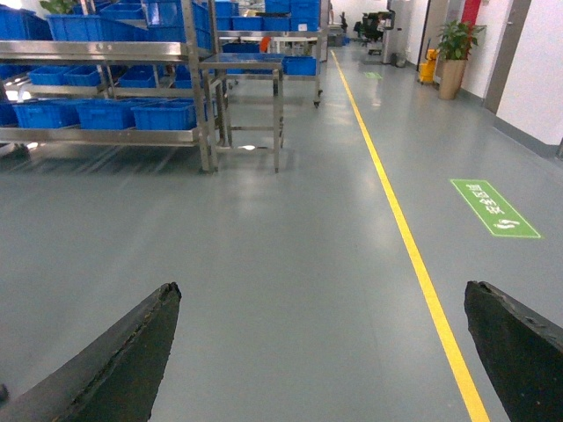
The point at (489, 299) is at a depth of 0.3 feet.
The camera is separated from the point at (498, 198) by 7.8 feet.
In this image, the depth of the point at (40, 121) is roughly 8.1 feet.
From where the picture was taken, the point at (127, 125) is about 8.2 feet away.
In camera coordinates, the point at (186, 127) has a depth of 8.0 feet.
